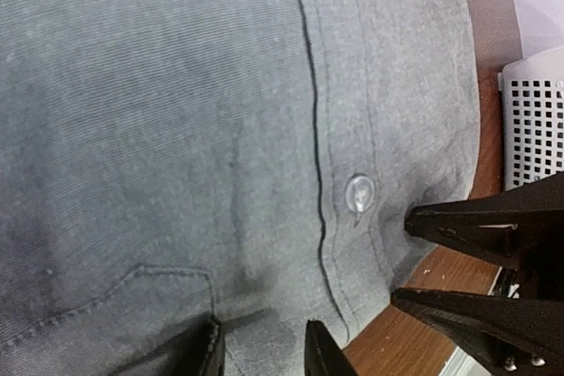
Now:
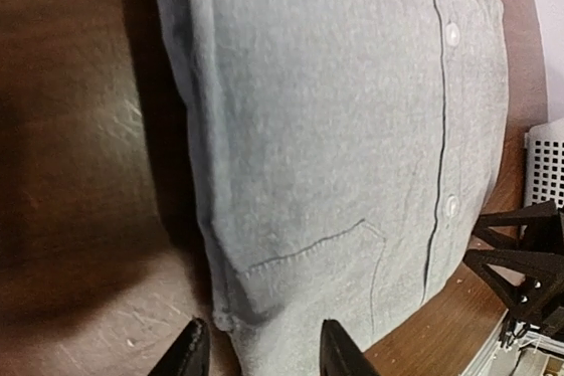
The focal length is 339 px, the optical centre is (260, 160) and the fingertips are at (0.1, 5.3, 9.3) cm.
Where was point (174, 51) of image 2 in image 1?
out of view
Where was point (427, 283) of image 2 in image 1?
[343, 310]
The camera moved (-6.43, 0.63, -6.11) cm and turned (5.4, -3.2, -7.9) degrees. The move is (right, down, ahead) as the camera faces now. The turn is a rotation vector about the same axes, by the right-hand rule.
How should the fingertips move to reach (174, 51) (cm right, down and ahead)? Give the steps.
In image 1: out of view, so can't triangulate
Depth: about 9.4 cm
Right of the camera: about -2.5 cm
Down from the camera: about -3.2 cm
From the fingertips = (right, down, depth) - fingertips = (-2.5, -3.2, 9.4) - (0.1, 5.3, 9.3) = (-2.6, -8.5, 0.1) cm
Between the fingers? no
